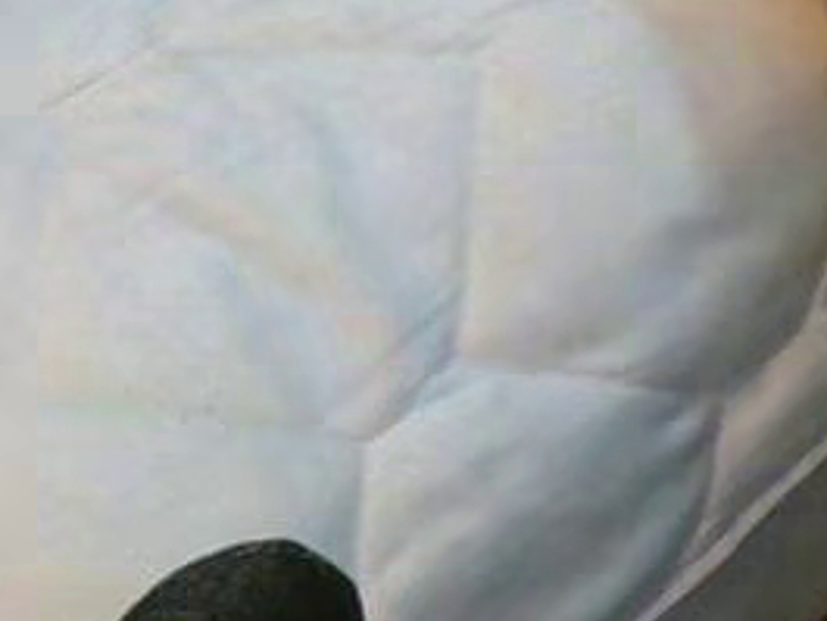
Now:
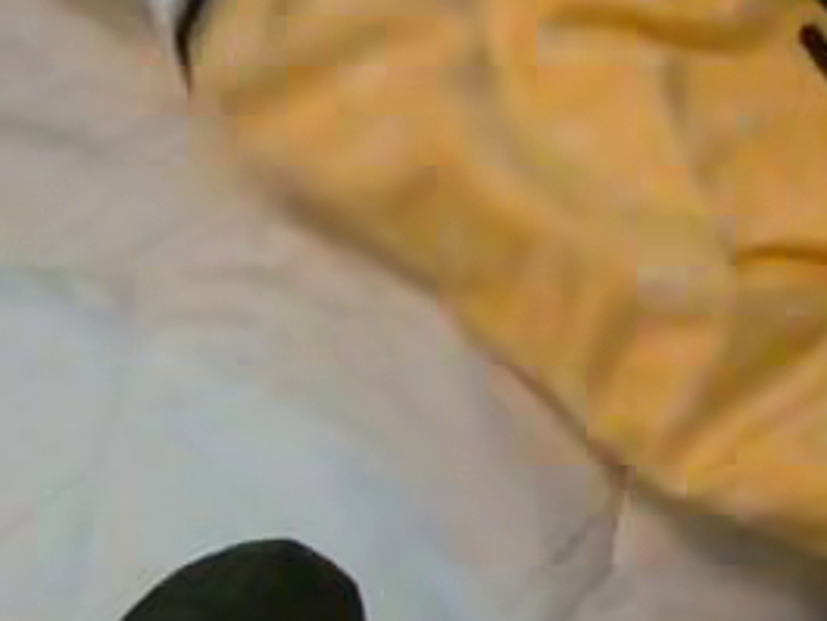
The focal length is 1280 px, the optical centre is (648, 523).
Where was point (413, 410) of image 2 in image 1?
[280, 223]
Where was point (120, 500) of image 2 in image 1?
[39, 304]
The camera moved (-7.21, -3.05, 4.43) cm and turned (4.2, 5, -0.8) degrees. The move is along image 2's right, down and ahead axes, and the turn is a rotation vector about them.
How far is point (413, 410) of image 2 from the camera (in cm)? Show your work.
Match in image 1: (280, 223)
Lens distortion: small
Corrected for the turn = (280, 223) rotated by (-4.2, -5, 0.8) degrees = (166, 307)
Parallax in x = 166 - 413 = -247 px
Pixels from centre = 166 - 648 = -482 px
Depth = (focal length * move right - pixels from centre * move ahead) / parallax = (1280 * (-7.21) - (-482) * 4.43) / (-247) = (-9228.8 - (-2135.26)) / (-247) = -7093.54 / (-247) = 28.7 cm
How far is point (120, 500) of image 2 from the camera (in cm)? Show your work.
Match in image 1: (39, 304)
Lens distortion: small
Corrected for the turn = (39, 304) rotated by (-4.2, -5, 0.8) degrees = (-94, 382)
Parallax in x = -94 - 120 = -214 px
Pixels from centre = -94 - 648 = -742 px
Depth = (focal length * move right - pixels from centre * move ahead) / parallax = (1280 * (-7.21) - (-742) * 4.43) / (-214) = (-9228.8 - (-3287.06)) / (-214) = -5941.74 / (-214) = 27.8 cm
